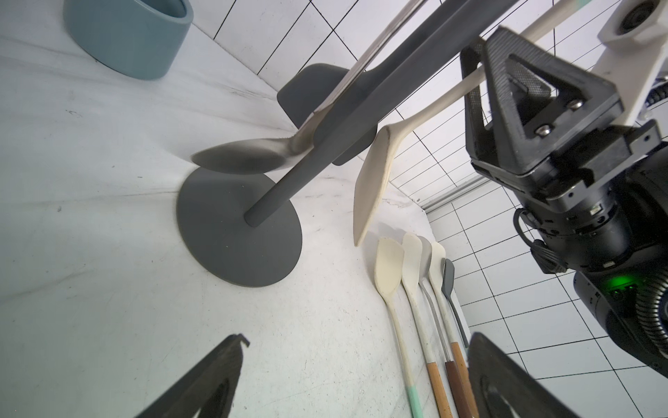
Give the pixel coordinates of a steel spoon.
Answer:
(243,157)

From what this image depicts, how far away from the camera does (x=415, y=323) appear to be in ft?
1.464

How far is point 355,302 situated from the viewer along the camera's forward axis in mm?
337

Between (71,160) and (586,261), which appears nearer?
(71,160)

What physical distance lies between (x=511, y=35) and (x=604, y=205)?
0.426 ft

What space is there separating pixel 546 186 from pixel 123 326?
0.282m

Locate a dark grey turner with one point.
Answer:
(311, 94)

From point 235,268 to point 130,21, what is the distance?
20.4cm

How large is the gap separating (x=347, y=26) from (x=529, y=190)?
389 millimetres

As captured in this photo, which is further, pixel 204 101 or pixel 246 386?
pixel 204 101

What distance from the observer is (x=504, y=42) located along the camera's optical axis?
0.134 metres

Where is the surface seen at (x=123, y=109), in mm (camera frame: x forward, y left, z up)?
(203, 193, 82)

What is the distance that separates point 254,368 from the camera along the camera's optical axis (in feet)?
0.644

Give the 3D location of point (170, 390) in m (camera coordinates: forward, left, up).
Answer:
(0.062, 0.046, -0.044)

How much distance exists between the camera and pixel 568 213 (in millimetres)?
172

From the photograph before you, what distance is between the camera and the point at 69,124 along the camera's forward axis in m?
0.170

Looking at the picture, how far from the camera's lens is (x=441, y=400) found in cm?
37.9

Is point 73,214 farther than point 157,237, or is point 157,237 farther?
point 157,237

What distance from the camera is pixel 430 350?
0.417m
